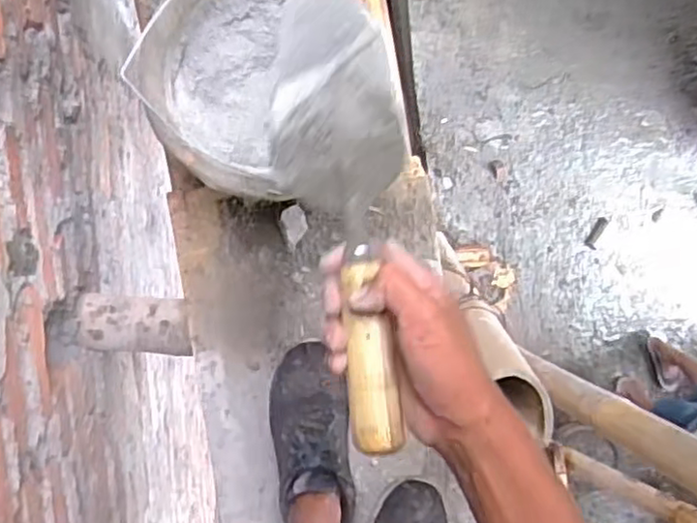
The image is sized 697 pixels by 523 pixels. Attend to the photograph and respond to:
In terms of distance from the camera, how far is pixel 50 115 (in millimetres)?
883

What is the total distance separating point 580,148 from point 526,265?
49.4 centimetres

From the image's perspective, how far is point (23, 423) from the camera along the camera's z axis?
717mm

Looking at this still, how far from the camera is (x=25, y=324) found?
74.8 centimetres

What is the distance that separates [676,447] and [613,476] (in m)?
1.10

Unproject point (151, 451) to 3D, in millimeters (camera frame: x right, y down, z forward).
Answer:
(-371, 359, 1296)

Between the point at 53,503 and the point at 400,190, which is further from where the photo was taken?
the point at 400,190

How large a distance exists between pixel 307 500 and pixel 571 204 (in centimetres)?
223.7

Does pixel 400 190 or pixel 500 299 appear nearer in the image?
pixel 400 190

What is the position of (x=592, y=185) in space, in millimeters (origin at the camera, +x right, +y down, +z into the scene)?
(941, -294, 2764)

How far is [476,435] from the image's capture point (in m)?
0.40

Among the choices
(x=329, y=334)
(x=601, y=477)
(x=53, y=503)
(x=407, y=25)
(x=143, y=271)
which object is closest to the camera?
(x=329, y=334)

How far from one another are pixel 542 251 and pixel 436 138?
24.34 inches

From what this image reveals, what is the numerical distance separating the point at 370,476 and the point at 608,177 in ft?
7.00

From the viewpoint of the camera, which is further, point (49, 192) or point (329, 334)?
point (49, 192)

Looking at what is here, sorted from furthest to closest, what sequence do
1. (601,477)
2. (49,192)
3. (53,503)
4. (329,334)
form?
1. (601,477)
2. (49,192)
3. (53,503)
4. (329,334)

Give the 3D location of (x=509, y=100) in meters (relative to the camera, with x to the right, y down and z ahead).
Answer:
(0.607, -0.610, 2.685)

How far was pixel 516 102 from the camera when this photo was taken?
2691mm

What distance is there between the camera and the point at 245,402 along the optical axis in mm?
911

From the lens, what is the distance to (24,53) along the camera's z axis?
0.81 m

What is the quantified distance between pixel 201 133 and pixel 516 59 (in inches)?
83.00

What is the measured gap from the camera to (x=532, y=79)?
105.56 inches

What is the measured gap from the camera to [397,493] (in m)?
0.95
